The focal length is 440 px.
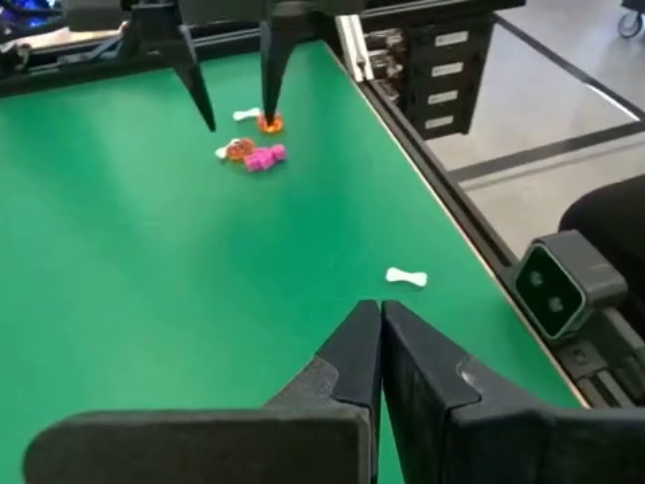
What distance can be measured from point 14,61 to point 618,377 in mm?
593

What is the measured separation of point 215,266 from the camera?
29.7 centimetres

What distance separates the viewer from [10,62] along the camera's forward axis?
45.9 cm

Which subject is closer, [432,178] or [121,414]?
[121,414]

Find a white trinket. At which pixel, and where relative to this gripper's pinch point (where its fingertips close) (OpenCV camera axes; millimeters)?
(406,277), offset (40, 3, 172)

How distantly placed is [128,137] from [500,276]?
1.115ft

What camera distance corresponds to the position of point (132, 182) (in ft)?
1.19

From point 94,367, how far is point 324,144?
0.24m

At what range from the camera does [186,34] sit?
0.960 ft

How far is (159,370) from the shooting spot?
0.813 feet

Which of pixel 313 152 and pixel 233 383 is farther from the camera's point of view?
pixel 313 152

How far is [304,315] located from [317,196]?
107mm

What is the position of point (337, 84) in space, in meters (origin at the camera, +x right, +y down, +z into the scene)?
(0.017, -0.164, 0.455)

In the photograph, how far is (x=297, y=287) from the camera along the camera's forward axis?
28.3 centimetres

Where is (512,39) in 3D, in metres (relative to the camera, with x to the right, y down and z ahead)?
(1.075, -1.142, 2.414)

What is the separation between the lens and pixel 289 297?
27.8 centimetres

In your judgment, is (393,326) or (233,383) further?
(233,383)

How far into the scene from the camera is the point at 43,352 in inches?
10.21
